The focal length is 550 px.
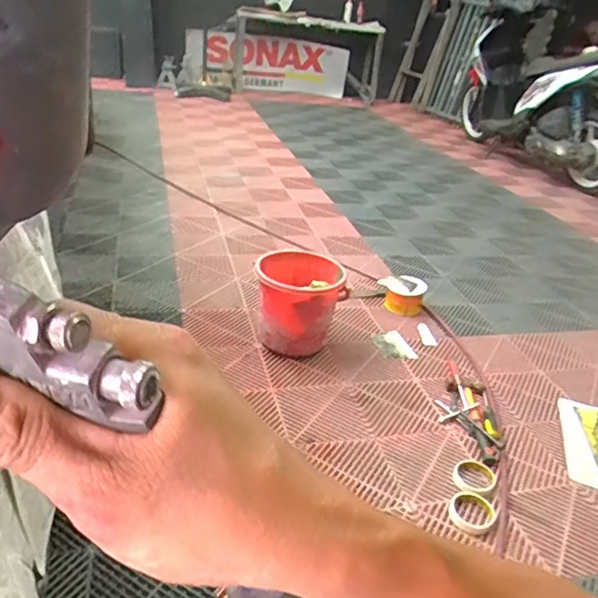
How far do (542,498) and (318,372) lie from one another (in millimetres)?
598

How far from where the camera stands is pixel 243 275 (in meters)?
1.96

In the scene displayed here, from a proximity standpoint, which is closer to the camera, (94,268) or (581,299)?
(94,268)

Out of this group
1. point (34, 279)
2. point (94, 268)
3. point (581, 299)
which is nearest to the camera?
point (34, 279)

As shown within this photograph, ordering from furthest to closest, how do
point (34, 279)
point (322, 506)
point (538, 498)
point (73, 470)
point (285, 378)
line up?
point (285, 378) → point (538, 498) → point (34, 279) → point (322, 506) → point (73, 470)

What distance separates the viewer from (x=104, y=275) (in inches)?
73.11

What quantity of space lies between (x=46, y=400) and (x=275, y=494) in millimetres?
80

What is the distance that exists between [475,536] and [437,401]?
1.325ft

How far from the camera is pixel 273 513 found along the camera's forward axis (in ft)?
0.60

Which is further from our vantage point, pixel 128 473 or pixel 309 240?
pixel 309 240

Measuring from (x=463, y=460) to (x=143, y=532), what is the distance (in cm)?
116.4

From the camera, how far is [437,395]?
143.7 centimetres

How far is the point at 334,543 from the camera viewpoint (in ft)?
0.63

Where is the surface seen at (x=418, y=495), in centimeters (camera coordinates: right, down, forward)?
(24.6, 40.6, 113.4)

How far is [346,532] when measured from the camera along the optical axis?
7.73 inches

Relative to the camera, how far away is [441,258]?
228.2cm

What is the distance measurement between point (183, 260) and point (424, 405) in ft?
3.53

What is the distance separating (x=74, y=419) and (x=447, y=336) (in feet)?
5.39

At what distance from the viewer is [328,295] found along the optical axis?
4.724 ft

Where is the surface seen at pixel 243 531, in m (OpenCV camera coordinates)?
(-0.018, 0.075, 0.178)

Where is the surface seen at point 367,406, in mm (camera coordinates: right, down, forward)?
(170, 268, 1366)

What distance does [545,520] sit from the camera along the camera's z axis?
1120 millimetres

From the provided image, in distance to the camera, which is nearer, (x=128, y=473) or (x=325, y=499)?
(x=128, y=473)
